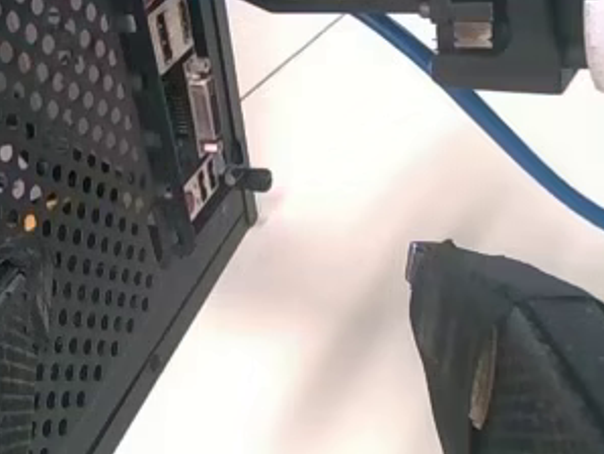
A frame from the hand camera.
(1) Can you tell how far the surface at (493, 335) is from the camera?
Solution: Depth: 8 centimetres.
(2) Can you tell how far the surface at (475, 86) is from the camera?
Solution: Depth: 18 centimetres.
(3) Can you tell how far the surface at (197, 450) is from the camera?
Solution: Depth: 25 centimetres.
(4) Can you tell how far the surface at (382, 303) is from the camera?
Solution: Depth: 30 centimetres.
(5) Can you tell how far the surface at (148, 396) is from the camera?
Solution: Depth: 27 centimetres.
